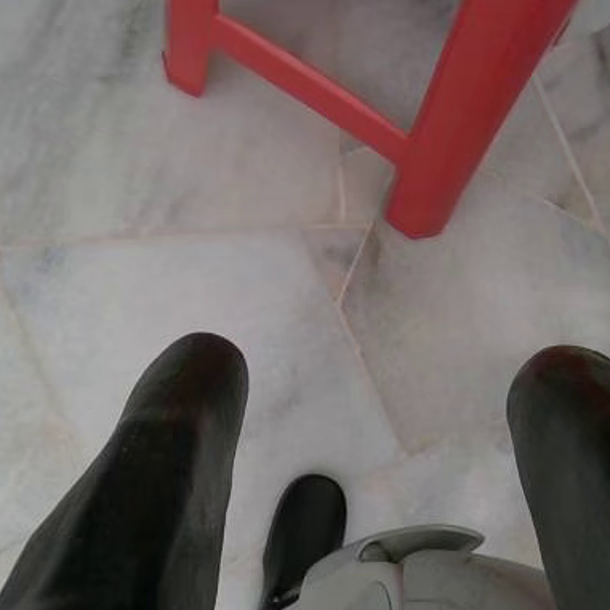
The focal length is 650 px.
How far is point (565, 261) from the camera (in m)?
0.720
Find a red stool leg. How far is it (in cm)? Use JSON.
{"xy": [513, 15], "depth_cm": 38.9}
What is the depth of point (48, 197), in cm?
65.5
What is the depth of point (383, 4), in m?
0.721
